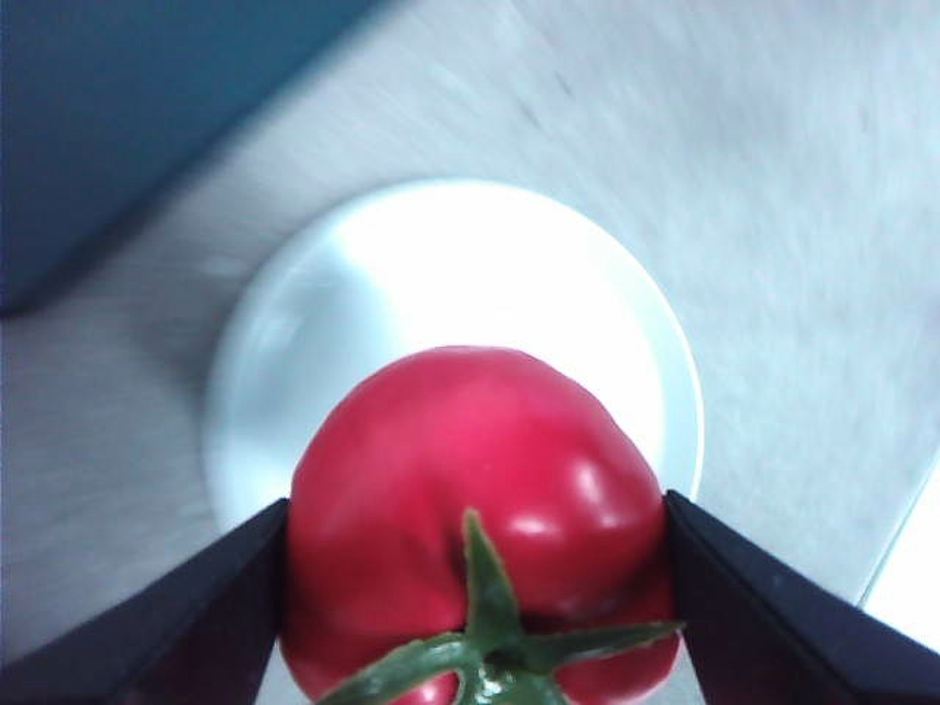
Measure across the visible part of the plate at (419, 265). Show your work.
True size ~ 19.0 cm
Opposite edges: (215, 363), (682, 330)
Apparent size = sqrt((682 - 215)**2 + (363 - 330)**2) = 468 px
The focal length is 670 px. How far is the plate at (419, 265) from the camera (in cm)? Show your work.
Depth = focal length * true size / apparent size = 670 * 19.0 / 468 = 27.2 cm
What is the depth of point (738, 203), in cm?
32.3
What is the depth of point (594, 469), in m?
0.114
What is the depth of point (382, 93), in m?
0.289
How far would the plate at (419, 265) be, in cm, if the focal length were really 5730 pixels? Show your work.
Depth = focal length * true size / apparent size = 5730 * 19.0 / 468 = 232.6 cm
